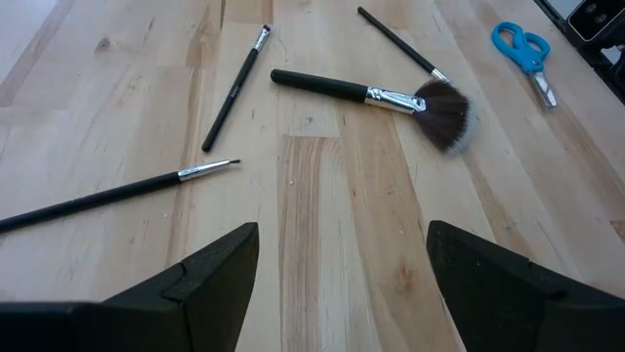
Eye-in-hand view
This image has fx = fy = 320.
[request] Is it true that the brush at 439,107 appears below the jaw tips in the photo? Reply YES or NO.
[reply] NO.
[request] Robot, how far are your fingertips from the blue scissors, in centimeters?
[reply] My estimate: 29.3 centimeters.
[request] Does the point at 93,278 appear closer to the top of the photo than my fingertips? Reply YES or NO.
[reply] NO.
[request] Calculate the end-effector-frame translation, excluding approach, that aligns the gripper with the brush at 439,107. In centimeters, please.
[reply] Adjust 7.8 centimeters right and 2.7 centimeters up.
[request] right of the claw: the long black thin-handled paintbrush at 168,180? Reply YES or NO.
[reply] NO
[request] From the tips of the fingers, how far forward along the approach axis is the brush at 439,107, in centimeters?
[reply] Still 13.2 centimeters.
